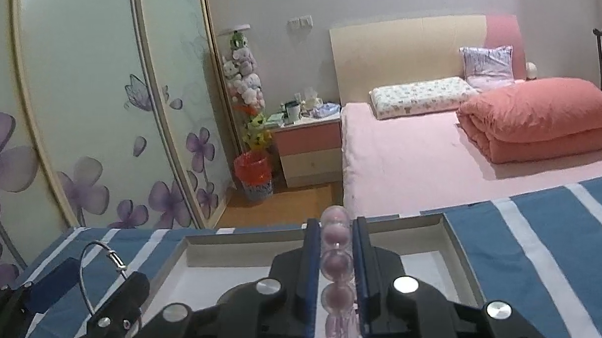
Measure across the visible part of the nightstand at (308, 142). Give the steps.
Actual size ≈ 46.3 cm
Endpoints: (305, 117), (314, 184)
Size in pixels = √((314 - 305)² + (184 - 117)²) = 68 px
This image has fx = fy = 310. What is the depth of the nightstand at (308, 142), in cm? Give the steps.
Depth = focal length × actual size / size in pixels = 310 × 46.3 / 68 = 211.1 cm
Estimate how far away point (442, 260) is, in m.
0.290
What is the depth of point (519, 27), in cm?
194.3
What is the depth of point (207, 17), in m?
1.966
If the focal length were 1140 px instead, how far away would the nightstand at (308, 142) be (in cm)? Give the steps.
Depth = focal length × actual size / size in pixels = 1140 × 46.3 / 68 = 776.2 cm
